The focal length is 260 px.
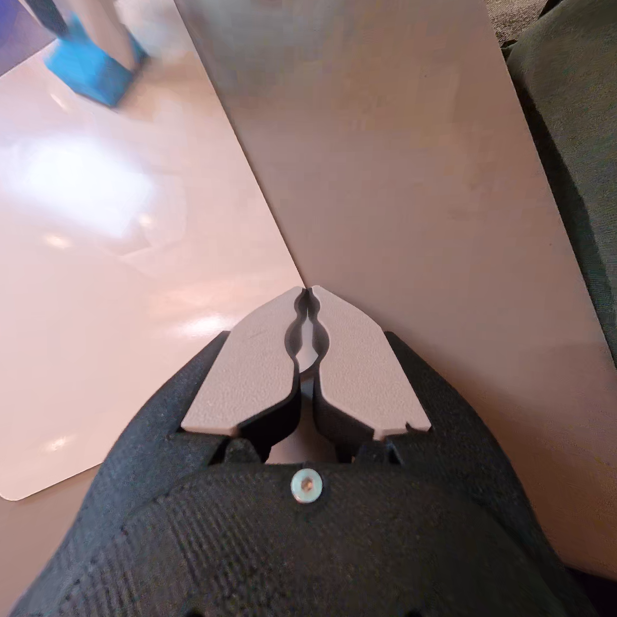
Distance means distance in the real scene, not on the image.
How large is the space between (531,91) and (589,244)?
0.090 metres

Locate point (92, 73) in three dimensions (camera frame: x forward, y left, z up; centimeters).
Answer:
(17.2, 14.4, 15.6)

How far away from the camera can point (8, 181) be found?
199 millimetres

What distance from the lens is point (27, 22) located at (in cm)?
22.3

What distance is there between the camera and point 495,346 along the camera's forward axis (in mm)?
129

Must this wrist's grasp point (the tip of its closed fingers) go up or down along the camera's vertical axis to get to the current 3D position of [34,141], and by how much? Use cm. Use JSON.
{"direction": "up", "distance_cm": 12.1}

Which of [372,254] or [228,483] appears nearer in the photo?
[228,483]

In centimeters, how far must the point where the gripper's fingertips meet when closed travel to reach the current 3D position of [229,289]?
4.9

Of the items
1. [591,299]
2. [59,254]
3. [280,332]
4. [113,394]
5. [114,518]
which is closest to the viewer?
[114,518]

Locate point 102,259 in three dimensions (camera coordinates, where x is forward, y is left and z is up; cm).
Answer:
(17.5, 14.0, 3.3)

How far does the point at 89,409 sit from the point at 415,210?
0.753 ft

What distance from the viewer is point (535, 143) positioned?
5.62 inches

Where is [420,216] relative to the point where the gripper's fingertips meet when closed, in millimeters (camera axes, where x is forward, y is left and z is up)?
(0, -63, 43)

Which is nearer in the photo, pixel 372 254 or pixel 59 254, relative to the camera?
pixel 372 254

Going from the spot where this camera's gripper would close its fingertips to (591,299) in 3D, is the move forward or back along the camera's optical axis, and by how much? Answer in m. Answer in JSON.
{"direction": "back", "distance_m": 0.020}

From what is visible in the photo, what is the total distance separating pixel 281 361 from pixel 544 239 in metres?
0.148

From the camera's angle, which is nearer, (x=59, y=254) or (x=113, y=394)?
(x=113, y=394)

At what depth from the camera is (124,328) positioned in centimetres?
16.5

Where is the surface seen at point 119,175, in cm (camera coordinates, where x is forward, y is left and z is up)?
(18.2, 13.3, 9.4)

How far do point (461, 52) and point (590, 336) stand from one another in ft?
0.572

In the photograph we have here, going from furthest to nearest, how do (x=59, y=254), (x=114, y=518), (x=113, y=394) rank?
(x=59, y=254), (x=113, y=394), (x=114, y=518)

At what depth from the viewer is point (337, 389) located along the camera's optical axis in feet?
0.243

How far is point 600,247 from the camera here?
0.388 ft

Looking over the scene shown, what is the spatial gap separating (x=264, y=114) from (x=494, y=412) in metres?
0.219

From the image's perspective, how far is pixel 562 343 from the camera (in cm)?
12.5

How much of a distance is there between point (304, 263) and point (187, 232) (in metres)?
0.081

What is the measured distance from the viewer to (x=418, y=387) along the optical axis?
75mm
